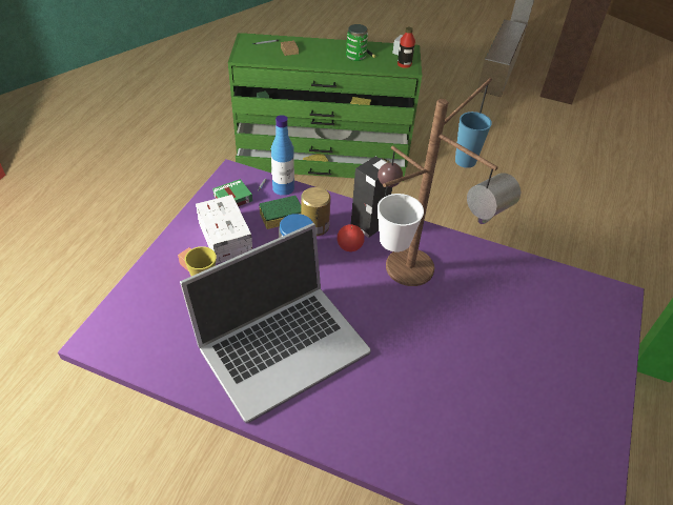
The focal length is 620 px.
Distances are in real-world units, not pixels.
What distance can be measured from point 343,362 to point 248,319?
0.764ft

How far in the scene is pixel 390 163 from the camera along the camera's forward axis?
4.559ft

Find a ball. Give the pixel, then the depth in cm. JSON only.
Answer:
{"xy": [389, 174], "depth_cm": 137.8}

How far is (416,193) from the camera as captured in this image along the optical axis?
2898mm

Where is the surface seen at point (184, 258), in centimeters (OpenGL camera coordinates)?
(-36.4, -1.4, -147.4)

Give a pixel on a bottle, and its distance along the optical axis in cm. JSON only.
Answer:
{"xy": [282, 159], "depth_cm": 160.0}

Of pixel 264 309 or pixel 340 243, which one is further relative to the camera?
pixel 340 243

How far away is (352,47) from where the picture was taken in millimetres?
2661

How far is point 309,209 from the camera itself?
4.991ft

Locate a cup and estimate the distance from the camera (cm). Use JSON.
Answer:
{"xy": [200, 260], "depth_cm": 146.1}

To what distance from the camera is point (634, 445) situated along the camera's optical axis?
2075 millimetres

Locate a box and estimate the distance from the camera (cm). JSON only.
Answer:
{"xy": [224, 227], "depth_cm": 150.0}

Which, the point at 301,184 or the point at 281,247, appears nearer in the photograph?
the point at 281,247

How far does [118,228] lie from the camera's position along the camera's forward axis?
2656 mm

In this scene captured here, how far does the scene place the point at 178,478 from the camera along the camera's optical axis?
76.13 inches

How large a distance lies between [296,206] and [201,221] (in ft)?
0.807

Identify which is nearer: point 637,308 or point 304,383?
point 304,383

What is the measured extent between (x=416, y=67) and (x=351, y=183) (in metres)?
0.602

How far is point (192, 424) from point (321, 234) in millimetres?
898

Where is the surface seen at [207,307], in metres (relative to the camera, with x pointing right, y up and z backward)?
(-0.268, -0.115, -1.281)

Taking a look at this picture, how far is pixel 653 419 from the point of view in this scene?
7.039 feet
